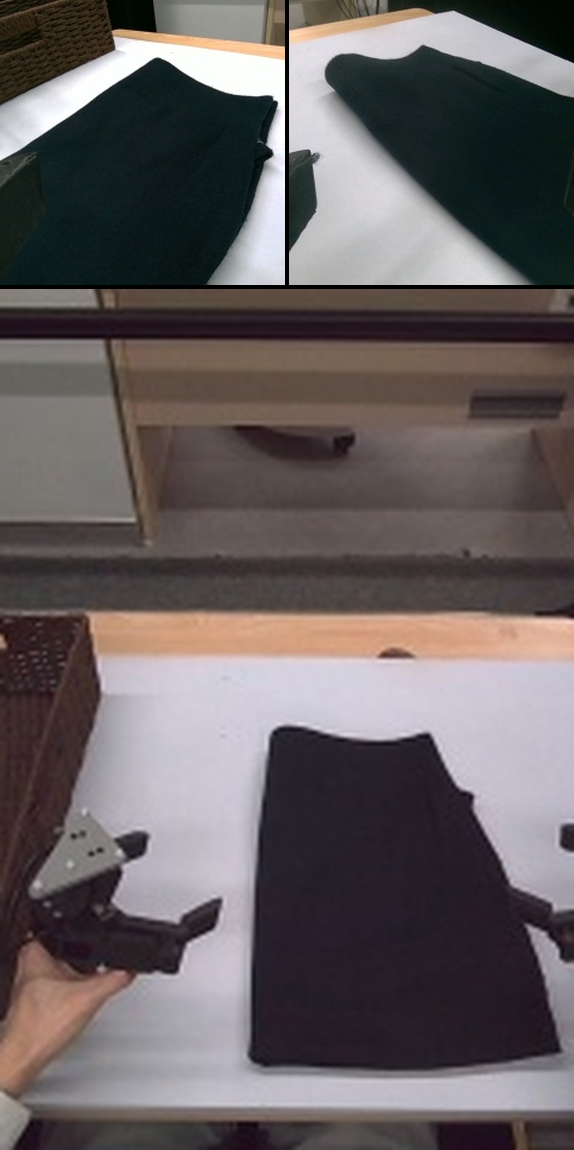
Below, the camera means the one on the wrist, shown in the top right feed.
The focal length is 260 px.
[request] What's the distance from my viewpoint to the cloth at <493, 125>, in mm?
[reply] 278 millimetres.
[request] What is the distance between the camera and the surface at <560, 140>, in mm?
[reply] Approximately 278 millimetres.
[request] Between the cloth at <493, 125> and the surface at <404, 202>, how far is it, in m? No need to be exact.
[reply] approx 0.13 metres
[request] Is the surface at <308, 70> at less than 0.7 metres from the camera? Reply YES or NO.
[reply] YES
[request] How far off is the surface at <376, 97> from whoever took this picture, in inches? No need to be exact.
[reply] Around 10 inches.
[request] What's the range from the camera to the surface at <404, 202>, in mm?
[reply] Its depth is about 202 millimetres.
